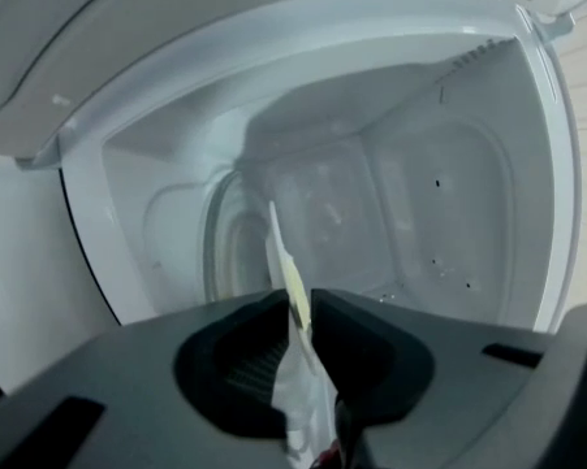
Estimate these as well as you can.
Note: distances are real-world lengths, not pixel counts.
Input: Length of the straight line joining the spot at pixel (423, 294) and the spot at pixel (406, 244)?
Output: approx. 7.9 centimetres
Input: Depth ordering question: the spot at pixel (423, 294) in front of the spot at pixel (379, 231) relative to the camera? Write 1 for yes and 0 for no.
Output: 1
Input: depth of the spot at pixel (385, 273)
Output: approx. 34.1 centimetres
